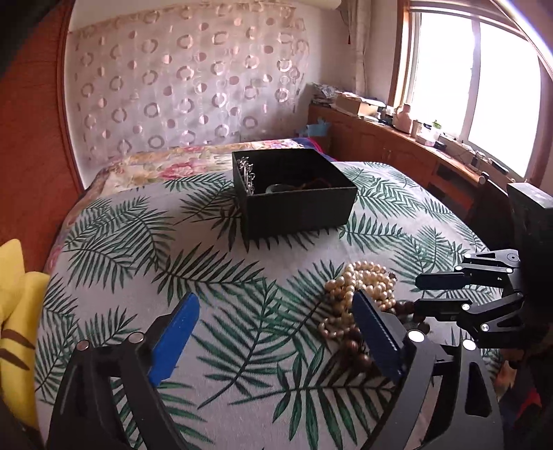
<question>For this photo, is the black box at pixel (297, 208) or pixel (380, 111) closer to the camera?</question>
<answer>black box at pixel (297, 208)</answer>
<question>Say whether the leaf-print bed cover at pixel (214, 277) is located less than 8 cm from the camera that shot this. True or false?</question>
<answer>False</answer>
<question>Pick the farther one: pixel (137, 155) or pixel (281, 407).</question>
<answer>pixel (137, 155)</answer>
